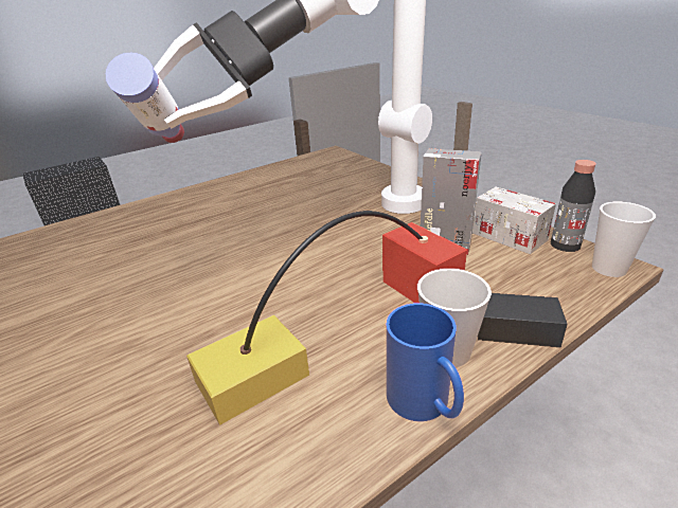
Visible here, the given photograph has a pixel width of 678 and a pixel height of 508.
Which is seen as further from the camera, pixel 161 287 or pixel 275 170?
pixel 275 170

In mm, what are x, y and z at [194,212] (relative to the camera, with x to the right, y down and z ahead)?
(-339, -98, 1021)

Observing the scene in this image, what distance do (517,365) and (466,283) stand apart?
0.12 metres

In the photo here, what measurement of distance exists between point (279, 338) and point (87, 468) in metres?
0.25

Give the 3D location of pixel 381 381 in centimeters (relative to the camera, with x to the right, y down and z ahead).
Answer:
(5.4, 16.2, 55.2)

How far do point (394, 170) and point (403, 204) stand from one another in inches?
2.92

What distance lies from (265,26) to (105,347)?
1.622 feet

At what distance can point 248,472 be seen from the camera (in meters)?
0.46

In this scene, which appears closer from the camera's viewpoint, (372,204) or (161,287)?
(161,287)

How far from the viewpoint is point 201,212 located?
1019 millimetres

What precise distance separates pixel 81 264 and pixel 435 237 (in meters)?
0.68

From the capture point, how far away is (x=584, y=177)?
72.1cm

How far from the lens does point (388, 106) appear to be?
0.88 meters

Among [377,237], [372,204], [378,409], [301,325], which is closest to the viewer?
[378,409]

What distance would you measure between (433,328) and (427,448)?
0.13 metres

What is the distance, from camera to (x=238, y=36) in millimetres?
516

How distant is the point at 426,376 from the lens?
459mm

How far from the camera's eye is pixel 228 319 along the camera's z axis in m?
0.68

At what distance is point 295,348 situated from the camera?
538mm

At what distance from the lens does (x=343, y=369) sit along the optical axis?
1.877 ft

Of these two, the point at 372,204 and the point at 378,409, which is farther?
the point at 372,204

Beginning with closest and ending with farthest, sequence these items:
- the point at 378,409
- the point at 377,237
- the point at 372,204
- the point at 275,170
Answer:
the point at 378,409 → the point at 377,237 → the point at 372,204 → the point at 275,170

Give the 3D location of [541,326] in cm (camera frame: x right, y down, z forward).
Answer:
(26.6, 9.5, 57.1)
